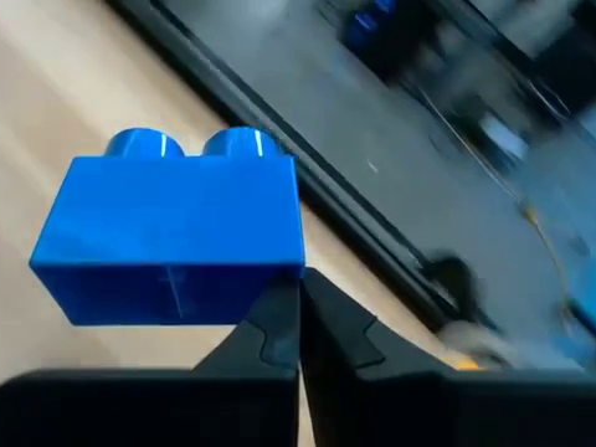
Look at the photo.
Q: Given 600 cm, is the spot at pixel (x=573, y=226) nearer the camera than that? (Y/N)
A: Y
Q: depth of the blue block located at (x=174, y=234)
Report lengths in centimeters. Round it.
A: 10
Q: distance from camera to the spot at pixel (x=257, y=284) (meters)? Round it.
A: 0.10
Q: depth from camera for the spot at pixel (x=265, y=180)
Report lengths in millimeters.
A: 112
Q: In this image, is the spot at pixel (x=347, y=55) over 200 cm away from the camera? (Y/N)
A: Y
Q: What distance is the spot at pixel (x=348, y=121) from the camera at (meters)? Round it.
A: 2.22
